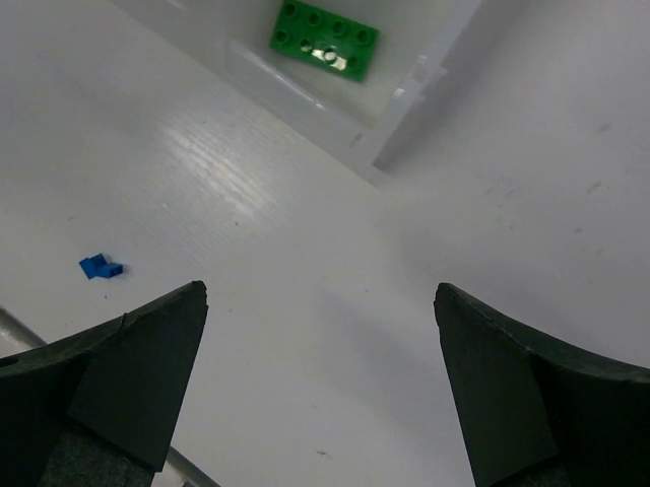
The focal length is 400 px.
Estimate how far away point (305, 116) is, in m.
0.235
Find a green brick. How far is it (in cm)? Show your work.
Position in the image: (310, 35)
Endpoints: (277, 22), (371, 56)
Size in pixels = √((371 − 277)² + (56 − 22)²) = 100 px
Physical size ≈ 6.3 cm
Depth = focal length × physical size / size in pixels = 400 × 6.3 / 100 = 25.2 cm
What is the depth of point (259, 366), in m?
0.313
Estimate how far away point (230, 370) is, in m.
0.318
